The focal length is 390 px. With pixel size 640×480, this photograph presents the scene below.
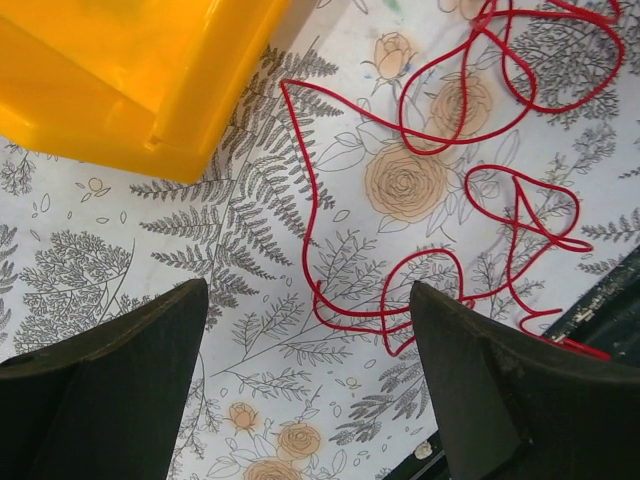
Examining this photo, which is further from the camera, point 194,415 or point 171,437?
point 194,415

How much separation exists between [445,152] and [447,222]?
0.114 ft

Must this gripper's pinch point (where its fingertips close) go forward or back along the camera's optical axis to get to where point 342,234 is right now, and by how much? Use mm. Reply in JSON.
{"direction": "forward", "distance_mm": 53}

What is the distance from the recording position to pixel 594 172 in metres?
0.184

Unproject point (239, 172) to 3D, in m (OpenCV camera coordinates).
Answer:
(-0.036, -0.036, 0.196)

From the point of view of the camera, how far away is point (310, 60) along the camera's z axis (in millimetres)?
177

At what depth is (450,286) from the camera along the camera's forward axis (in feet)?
0.681

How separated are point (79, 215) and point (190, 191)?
0.065 metres

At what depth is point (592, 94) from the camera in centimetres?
17.2

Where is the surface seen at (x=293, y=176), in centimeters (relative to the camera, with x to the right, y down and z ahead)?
(-0.9, -3.3, 19.5)

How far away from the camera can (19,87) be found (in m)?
0.128

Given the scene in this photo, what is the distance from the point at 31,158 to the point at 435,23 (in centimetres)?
20.9

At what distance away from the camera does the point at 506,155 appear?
0.605 ft

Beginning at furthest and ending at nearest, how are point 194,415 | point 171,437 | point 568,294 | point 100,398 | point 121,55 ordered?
point 194,415
point 568,294
point 121,55
point 171,437
point 100,398

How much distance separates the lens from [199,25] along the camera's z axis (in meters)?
0.137

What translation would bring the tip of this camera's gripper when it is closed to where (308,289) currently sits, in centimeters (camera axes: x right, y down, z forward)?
(-0.1, 0.7, 6.5)

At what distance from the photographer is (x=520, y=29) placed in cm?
16.7

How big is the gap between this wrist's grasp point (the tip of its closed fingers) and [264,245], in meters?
0.065

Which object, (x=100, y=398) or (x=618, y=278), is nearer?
(x=100, y=398)

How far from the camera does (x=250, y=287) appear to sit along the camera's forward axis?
0.709ft

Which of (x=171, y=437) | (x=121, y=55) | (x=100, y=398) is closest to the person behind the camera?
(x=100, y=398)

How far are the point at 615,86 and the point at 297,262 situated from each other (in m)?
0.167

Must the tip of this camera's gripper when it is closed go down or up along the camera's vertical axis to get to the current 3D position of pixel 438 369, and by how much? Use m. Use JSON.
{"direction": "down", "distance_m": 0.019}

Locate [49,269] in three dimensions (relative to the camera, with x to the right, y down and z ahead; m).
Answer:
(-0.150, 0.015, 0.222)

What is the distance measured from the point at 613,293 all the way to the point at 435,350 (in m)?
0.167

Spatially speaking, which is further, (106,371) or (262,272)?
(262,272)

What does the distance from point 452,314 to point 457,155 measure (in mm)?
104
